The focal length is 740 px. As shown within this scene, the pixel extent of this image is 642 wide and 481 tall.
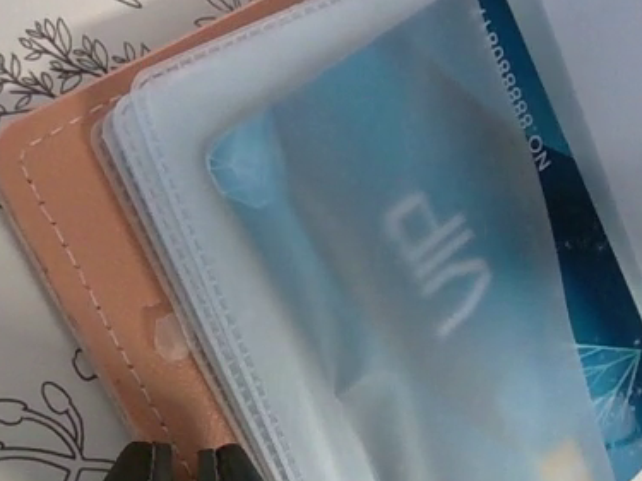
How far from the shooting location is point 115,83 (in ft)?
0.298

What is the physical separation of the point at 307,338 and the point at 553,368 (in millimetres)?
45

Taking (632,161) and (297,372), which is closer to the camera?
(297,372)

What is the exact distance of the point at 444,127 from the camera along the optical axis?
0.365 ft

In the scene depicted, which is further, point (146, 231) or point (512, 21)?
point (512, 21)

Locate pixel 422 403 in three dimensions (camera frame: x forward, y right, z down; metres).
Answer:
(0.111, 0.014, 0.023)

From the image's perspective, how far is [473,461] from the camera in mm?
117

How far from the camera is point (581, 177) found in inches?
5.08

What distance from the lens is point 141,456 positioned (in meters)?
0.085

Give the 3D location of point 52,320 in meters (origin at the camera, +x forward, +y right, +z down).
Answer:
(0.089, -0.034, 0.010)

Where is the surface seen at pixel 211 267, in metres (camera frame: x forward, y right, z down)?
(0.093, -0.014, 0.003)

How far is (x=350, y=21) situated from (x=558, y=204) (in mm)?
46

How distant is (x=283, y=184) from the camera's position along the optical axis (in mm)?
97

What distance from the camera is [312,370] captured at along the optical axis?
0.331 feet

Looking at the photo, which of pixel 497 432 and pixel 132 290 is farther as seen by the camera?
pixel 497 432

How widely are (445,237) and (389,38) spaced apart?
2.9 cm

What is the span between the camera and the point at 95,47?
93 millimetres

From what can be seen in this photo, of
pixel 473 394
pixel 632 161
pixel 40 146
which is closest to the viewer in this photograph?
pixel 40 146

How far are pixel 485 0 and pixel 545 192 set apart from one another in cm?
3.1

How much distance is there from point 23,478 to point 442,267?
0.064 metres

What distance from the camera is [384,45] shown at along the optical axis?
105 mm

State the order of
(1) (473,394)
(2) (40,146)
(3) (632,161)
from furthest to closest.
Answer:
(3) (632,161) → (1) (473,394) → (2) (40,146)

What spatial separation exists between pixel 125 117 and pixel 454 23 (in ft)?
0.172
